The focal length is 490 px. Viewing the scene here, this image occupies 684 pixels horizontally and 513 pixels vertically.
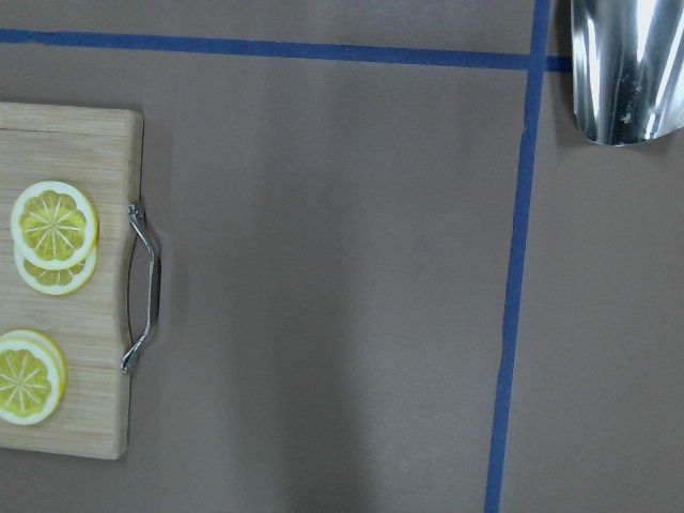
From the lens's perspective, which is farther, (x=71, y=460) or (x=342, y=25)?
(x=71, y=460)

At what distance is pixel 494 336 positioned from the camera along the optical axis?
327mm

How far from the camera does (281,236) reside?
333 mm

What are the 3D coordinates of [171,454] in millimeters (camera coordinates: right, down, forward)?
(-121, 141, 348)

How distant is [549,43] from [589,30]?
0.078 ft

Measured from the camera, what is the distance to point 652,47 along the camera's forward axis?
29.1 cm

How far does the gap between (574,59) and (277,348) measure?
0.867 ft

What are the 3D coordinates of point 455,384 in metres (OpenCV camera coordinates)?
(0.075, 0.087, 0.330)

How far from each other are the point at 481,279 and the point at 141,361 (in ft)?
0.787

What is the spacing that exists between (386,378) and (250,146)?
0.181 metres

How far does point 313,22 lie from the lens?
12.72 inches

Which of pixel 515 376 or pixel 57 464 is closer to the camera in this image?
pixel 515 376

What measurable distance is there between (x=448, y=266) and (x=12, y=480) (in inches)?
13.74

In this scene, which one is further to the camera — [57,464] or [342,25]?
[57,464]

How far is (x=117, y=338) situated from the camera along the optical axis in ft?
1.084

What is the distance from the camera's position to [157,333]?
34.3cm

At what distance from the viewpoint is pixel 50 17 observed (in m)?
0.336

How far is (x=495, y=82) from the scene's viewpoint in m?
0.317

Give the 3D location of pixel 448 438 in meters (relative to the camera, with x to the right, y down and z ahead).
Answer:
(0.071, 0.124, 0.333)

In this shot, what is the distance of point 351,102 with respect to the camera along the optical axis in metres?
0.324

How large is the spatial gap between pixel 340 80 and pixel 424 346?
18.5 cm
